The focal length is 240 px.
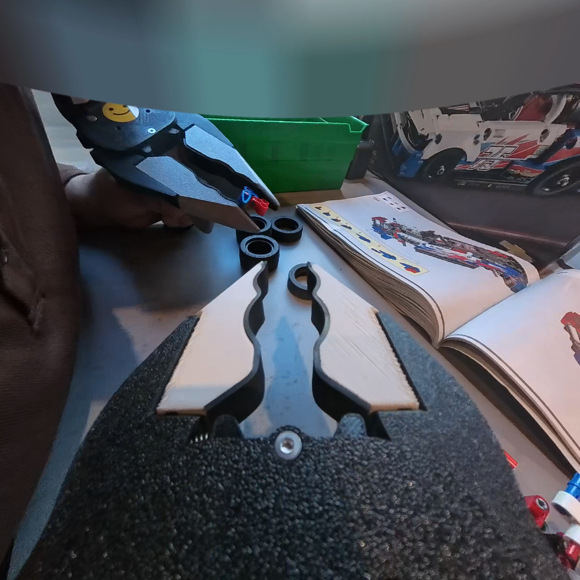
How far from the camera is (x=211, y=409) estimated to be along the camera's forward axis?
2.46 inches

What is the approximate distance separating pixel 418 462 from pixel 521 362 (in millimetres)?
199

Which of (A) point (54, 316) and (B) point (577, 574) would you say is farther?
(A) point (54, 316)

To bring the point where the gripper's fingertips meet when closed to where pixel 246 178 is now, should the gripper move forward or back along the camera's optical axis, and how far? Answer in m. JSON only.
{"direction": "forward", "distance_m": 0.048}

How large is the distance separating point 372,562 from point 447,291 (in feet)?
0.78

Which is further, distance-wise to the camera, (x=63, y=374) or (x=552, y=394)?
(x=552, y=394)

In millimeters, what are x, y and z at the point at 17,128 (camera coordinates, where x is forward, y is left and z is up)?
(153, 171, 101)

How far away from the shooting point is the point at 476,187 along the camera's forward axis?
34.1 cm

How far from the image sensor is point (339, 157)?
0.39 meters

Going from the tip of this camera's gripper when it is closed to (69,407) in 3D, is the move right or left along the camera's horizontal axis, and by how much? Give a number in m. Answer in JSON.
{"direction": "left", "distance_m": 0.142}

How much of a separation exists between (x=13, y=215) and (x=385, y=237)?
334 millimetres

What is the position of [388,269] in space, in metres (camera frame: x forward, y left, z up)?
(0.246, -0.100, 0.021)

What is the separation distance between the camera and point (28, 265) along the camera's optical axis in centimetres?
14.4

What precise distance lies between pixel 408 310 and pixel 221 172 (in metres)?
0.21

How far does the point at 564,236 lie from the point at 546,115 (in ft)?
0.43

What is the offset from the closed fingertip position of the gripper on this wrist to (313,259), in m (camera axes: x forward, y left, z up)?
(0.139, -0.029, 0.022)

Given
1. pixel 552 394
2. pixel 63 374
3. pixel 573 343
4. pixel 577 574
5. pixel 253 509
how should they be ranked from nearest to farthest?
pixel 253 509 < pixel 577 574 < pixel 63 374 < pixel 552 394 < pixel 573 343

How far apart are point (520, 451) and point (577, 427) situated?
0.04m

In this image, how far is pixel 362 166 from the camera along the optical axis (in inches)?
18.20

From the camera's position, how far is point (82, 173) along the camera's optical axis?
259 mm

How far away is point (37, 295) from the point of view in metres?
0.15

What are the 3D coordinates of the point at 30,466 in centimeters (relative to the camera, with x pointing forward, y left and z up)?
(12.2, 13.0, -8.9)

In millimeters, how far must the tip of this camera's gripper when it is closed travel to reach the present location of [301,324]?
85

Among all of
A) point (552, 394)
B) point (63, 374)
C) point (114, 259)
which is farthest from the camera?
point (114, 259)

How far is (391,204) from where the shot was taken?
0.41 metres

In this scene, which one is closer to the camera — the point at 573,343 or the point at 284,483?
the point at 284,483

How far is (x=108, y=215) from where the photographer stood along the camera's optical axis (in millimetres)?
253
